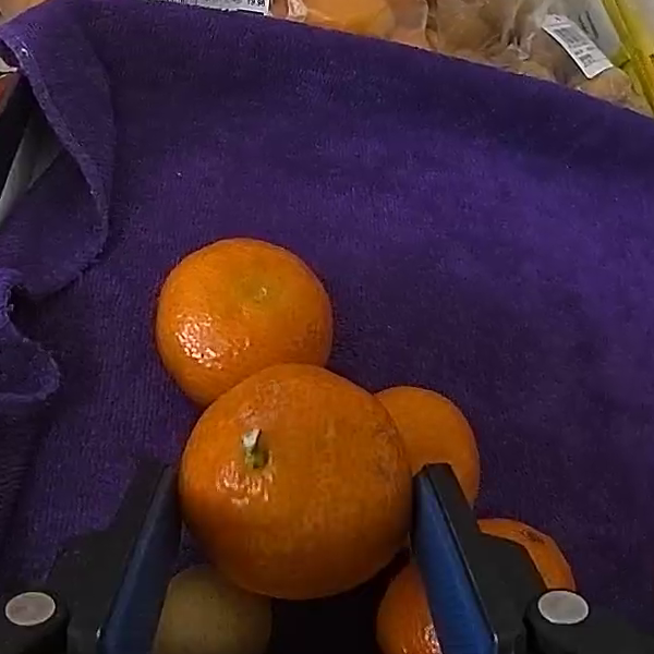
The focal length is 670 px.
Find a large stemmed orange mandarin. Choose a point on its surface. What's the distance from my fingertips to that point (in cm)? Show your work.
Where the fingertips would meet: at (292, 484), depth ≈ 13.1 cm
Large stemmed orange mandarin: at (293, 481), depth ≈ 10.2 cm
Ahead = object depth − fingertip depth = 10.2 − 13.1 = -2.9 cm
Right of the fingertips ≈ 0.0 cm
Down from the fingertips ≈ -0.8 cm
Distance = √(ahead² + right² + down²) = √((-2.9)² + 0.0² + (-0.8)²) = 3.0 cm
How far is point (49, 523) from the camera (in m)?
0.135
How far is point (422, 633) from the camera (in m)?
0.113
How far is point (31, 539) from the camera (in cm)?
13.1
